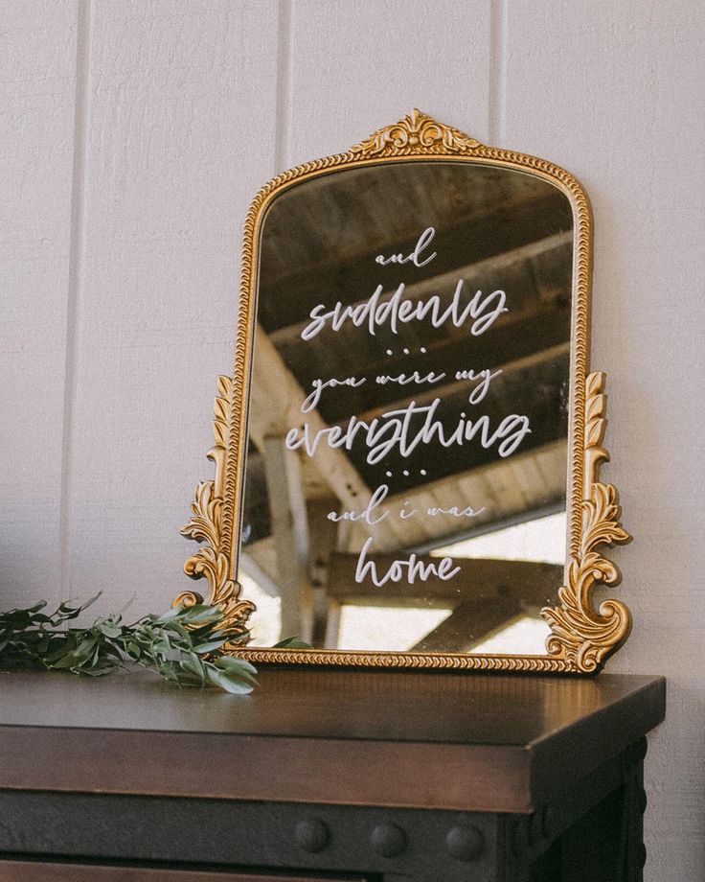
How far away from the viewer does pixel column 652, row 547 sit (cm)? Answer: 157.4 centimetres
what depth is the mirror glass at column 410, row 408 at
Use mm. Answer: 1621 millimetres
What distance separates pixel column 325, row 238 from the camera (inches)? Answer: 65.7 inches
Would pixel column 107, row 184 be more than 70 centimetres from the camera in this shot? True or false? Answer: true
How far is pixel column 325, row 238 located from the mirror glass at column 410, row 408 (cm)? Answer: 20.0 centimetres
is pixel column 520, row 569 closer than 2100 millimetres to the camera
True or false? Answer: true
